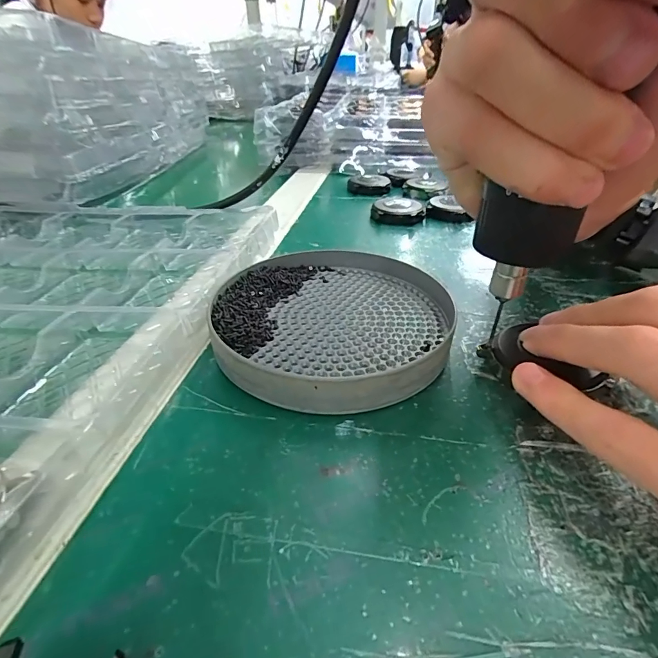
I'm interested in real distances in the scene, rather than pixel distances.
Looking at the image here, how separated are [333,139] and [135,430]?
1.355ft

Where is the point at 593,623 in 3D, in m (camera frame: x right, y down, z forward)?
(0.064, 0.071, 0.095)

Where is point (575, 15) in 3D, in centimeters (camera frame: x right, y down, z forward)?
(5.6, -7.1, 8.9)

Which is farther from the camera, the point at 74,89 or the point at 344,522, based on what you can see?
the point at 74,89

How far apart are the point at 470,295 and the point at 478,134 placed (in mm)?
128

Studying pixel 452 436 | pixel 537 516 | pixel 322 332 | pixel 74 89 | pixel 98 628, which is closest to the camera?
pixel 98 628

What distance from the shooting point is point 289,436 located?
14.4cm

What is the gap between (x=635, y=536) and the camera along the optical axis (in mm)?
112

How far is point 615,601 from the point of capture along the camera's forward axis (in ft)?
0.325

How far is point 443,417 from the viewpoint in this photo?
0.152 meters

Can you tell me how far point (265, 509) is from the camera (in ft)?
0.395

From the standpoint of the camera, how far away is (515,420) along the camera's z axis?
0.150 meters

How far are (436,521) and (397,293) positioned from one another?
0.404 feet

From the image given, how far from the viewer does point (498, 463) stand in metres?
0.133

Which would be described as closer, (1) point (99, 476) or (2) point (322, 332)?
(1) point (99, 476)

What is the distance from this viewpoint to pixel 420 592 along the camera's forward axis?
0.329 feet

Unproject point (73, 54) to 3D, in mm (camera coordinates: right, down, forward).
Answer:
(-215, -231, 330)

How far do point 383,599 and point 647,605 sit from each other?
6.6cm

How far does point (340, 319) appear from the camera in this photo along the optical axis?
19.3 centimetres

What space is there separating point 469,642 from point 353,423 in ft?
0.236

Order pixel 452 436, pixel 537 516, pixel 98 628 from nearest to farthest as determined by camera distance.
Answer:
pixel 98 628 → pixel 537 516 → pixel 452 436

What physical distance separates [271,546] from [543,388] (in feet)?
0.344

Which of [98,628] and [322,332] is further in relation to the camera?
[322,332]
